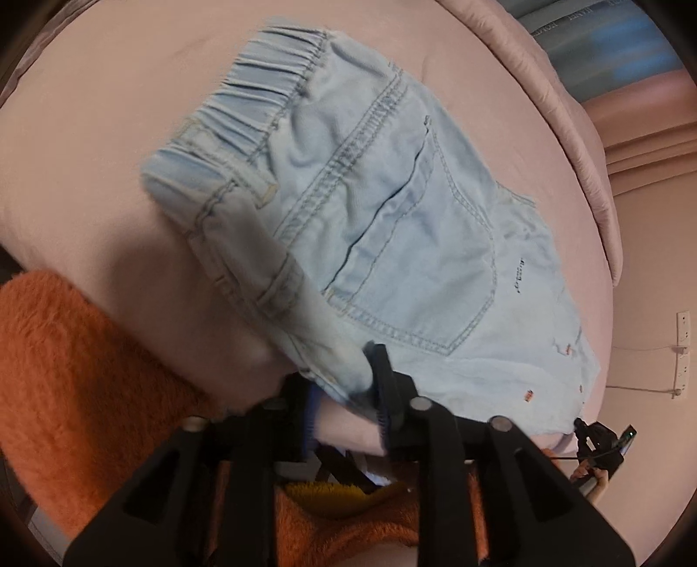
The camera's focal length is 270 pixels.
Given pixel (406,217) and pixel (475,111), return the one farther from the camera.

pixel (475,111)

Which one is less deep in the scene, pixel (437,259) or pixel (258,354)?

pixel (258,354)

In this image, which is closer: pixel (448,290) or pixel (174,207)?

pixel (174,207)

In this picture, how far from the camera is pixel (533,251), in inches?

approx. 9.0 inches

